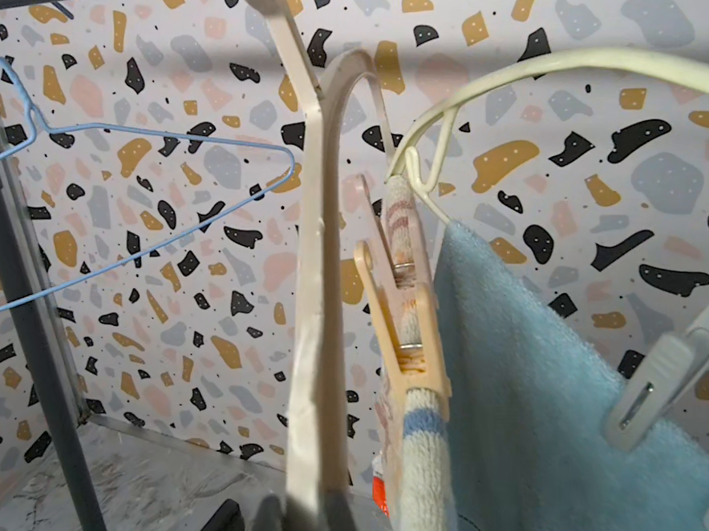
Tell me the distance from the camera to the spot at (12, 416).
Depth: 36.0 inches.
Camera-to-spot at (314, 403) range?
It's 4.0 inches away.
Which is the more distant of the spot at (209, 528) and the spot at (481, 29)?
The spot at (209, 528) lies farther out.
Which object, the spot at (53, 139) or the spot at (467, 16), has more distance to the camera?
The spot at (53, 139) sits farther back.
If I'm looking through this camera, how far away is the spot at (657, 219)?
I'd estimate 21.9 inches.
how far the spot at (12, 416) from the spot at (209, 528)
About 17.4 inches apart.
